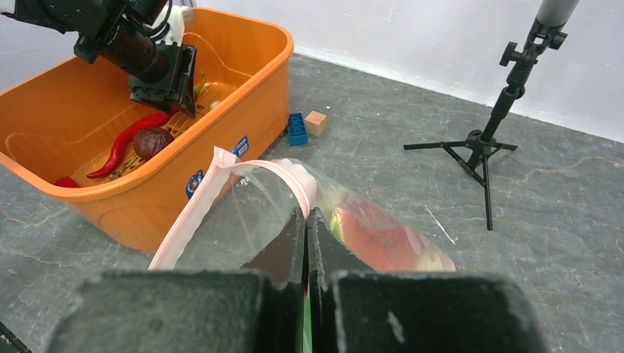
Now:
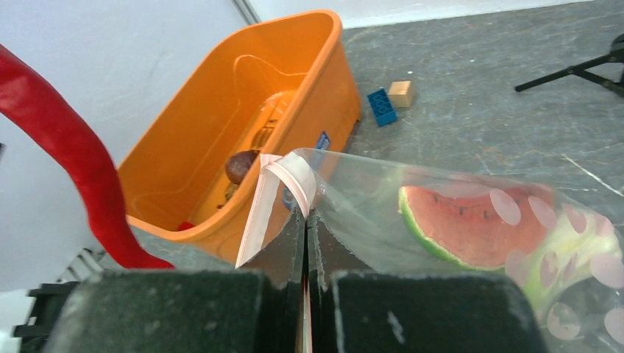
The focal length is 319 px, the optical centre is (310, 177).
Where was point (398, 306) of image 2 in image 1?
on the gripper
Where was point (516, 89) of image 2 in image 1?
[404, 147]
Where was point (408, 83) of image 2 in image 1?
[323, 116]
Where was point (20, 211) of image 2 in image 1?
out of view
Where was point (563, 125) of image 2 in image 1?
[429, 184]
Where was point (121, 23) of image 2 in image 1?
out of view
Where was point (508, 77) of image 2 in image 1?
[401, 136]
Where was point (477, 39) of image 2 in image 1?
[384, 98]
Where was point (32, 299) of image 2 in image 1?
out of view
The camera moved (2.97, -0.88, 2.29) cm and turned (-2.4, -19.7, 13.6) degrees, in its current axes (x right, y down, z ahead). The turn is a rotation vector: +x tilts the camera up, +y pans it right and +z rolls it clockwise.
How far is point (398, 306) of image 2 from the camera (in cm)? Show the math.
In image 1: it moves with the camera, so can't triangulate
Depth by eye ≈ 3.2 cm
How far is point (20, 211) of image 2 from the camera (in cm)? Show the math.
In image 1: out of view, so can't triangulate
Depth by eye ≈ 60.2 cm
